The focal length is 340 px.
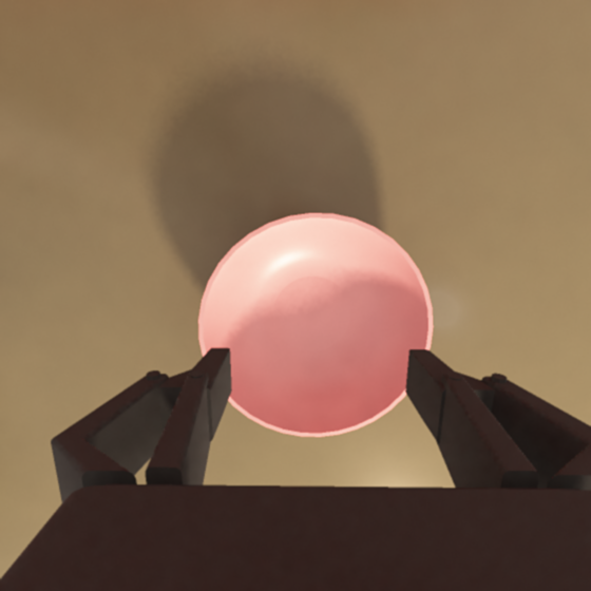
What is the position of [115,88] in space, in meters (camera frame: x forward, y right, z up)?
(0.244, -0.131, 0.151)

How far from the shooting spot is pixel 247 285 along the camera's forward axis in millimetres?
263

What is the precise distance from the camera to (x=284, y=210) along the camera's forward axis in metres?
0.265

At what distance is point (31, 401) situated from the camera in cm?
29.8

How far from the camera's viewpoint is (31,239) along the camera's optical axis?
26.7cm

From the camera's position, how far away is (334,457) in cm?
31.5

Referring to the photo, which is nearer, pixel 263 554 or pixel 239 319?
pixel 263 554

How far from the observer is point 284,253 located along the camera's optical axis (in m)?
0.260

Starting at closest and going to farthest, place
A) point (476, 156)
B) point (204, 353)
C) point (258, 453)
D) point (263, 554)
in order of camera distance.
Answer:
point (263, 554), point (204, 353), point (476, 156), point (258, 453)

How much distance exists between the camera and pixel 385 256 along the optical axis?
24.3cm

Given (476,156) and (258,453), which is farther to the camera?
(258,453)

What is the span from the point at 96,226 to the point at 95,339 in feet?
0.312

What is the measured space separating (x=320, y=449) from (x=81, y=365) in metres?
0.225

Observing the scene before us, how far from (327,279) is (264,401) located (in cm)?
11.0

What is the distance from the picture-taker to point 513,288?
281 mm

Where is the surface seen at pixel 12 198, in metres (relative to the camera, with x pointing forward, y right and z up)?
(0.260, -0.220, 0.075)

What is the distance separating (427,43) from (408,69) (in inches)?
0.81
